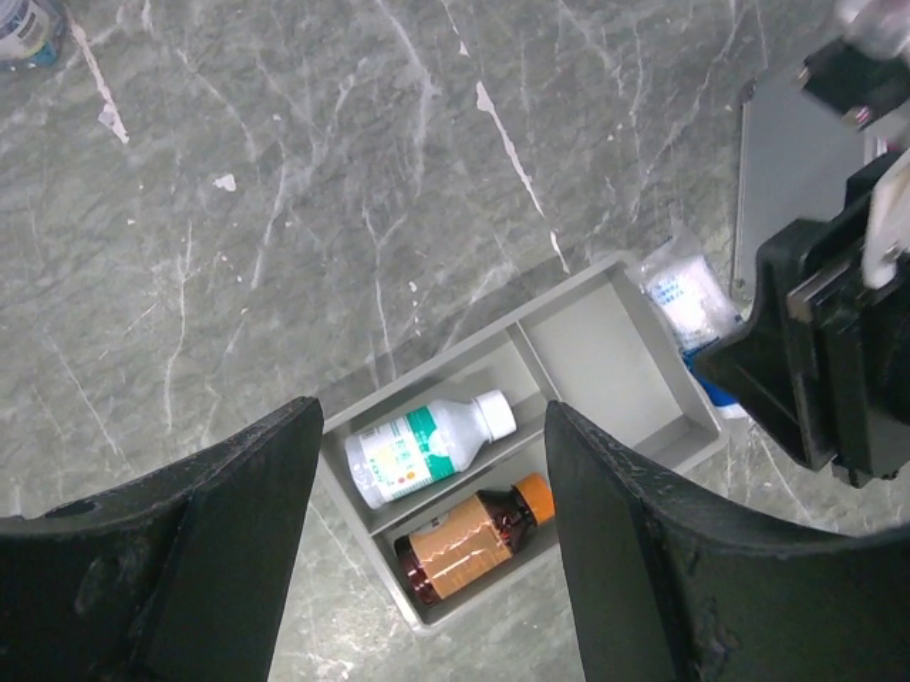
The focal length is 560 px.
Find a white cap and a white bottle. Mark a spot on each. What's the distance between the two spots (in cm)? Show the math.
White cap: pixel (491, 404), depth ≈ 33.6 cm
White bottle: pixel (431, 444), depth ≈ 32.1 cm
Offset across the image ≈ 4.1 cm
Depth offset = 33.6 - 32.1 = 1.5 cm
Distance = √(offset across the image² + depth offset²) = √(4.1² + 1.5²) = 4.4 cm
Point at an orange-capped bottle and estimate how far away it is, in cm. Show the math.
Pixel: (481, 533)
Edges: (461, 504), (497, 565)
Span in pixels = √((497 - 461)² + (565 - 504)²) = 71 px
Physical span ≈ 4.1 cm
Distance = focal length · physical span / span in pixels = 560 · 4.1 / 71 = 32.3 cm
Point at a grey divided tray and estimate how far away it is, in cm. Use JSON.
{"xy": [589, 347], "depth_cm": 38.1}
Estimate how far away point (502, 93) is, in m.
0.377
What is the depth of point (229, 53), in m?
0.355
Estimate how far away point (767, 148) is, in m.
0.367
